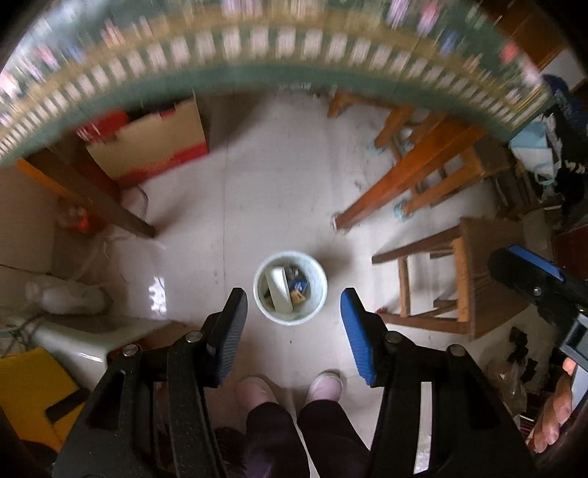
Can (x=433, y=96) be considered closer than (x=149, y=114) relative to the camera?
Yes

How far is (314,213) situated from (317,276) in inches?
10.69

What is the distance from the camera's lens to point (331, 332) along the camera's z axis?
0.697 metres

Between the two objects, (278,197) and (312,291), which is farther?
(278,197)

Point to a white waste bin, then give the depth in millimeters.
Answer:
(259, 298), 523 millimeters

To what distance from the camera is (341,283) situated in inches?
29.18

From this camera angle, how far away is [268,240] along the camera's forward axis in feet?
2.408

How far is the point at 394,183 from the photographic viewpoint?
1.375ft

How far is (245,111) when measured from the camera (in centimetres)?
83.7

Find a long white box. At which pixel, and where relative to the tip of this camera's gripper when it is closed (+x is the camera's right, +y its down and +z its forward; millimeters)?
[279, 291], offset (-39, 112, 472)

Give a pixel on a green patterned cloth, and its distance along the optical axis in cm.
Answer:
(294,55), 11.6 cm

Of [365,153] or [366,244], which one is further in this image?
[365,153]

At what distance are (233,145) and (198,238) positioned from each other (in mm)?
376

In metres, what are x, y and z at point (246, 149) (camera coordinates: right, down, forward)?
(-0.180, -0.328, 0.795)

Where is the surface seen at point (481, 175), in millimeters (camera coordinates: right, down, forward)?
(480, -158, 414)

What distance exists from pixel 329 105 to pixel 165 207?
2.714 feet

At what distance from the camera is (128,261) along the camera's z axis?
2.074 ft

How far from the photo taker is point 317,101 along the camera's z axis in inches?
35.90

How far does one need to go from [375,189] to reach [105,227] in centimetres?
91.9

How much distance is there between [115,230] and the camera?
64.2 centimetres
